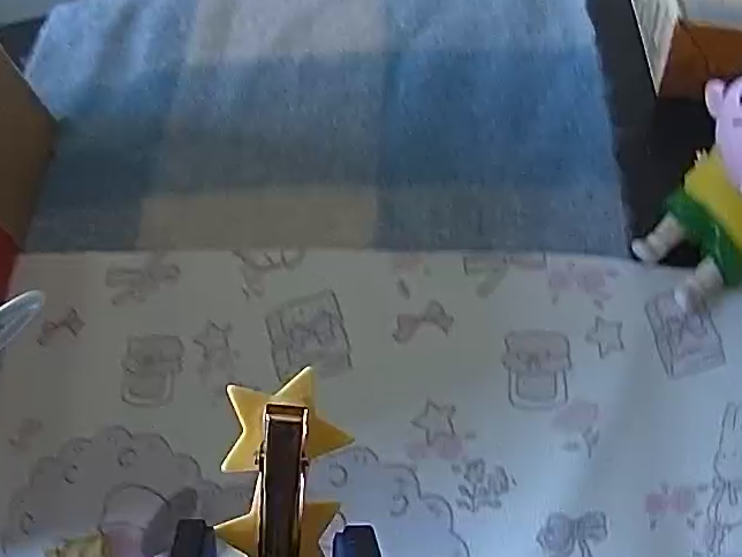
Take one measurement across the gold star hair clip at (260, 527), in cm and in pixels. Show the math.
Physical size ≈ 1.8 cm
Endpoints: (222, 524), (321, 533)
Apparent size = √((321 − 222)² + (533 − 524)²) = 99 px
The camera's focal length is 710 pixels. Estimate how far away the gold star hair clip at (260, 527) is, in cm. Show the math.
Distance = focal length × physical size / apparent size = 710 × 1.8 / 99 = 12.9 cm
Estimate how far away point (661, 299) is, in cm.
30.7
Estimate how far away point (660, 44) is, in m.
0.33
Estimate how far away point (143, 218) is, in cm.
39.1
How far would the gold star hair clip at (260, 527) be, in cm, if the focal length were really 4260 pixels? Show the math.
Distance = focal length × physical size / apparent size = 4260 × 1.8 / 99 = 77.5 cm
